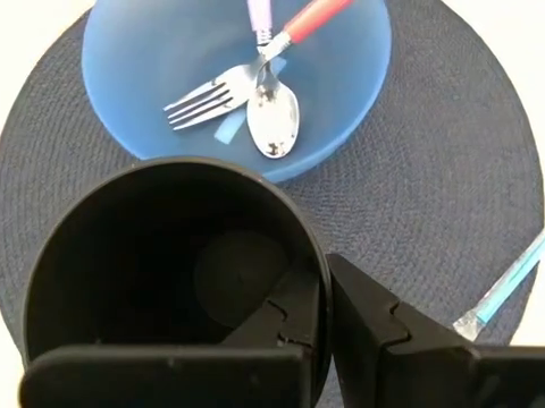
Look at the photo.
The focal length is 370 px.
The fork at (x=202, y=100) or the spot at (x=89, y=357), farther from camera? Reply in plain English.
Answer: Between the spot at (x=89, y=357) and the fork at (x=202, y=100), the one that lies farther from the camera is the fork at (x=202, y=100).
Distance of the spoon at (x=271, y=118) from the lens? Reply in plain English.
Answer: Along the camera's viewing axis, the spoon at (x=271, y=118) is 0.238 meters out.
i need the depth for the spot at (x=352, y=246)
Reply in plain English.
Answer: The distance from the camera to the spot at (x=352, y=246) comes out to 0.234 meters.
What is the distance between the camera and the spot at (x=325, y=295)? Reply in plain English.
Answer: The distance between the lens and the spot at (x=325, y=295) is 0.088 meters.
When you look at this photo, can you tell me which of the two, the spot at (x=15, y=20) or the spot at (x=437, y=151), is positioned farther away from the camera that took it? Reply in plain English.
Answer: Between the spot at (x=15, y=20) and the spot at (x=437, y=151), the object deeper in the scene is the spot at (x=15, y=20).
